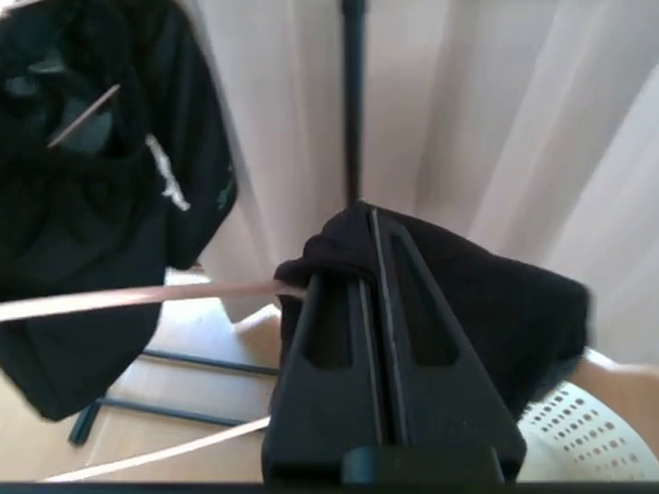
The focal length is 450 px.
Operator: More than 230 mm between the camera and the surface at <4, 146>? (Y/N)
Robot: Y
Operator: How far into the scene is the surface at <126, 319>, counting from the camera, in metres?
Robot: Somewhere near 0.719 m.
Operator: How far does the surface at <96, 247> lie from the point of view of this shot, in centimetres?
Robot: 60.6 cm, roughly.
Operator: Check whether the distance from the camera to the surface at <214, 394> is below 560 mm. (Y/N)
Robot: N
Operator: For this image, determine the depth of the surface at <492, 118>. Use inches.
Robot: The surface at <492, 118> sits about 26.8 in away.
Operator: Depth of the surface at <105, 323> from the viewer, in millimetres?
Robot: 674 mm.
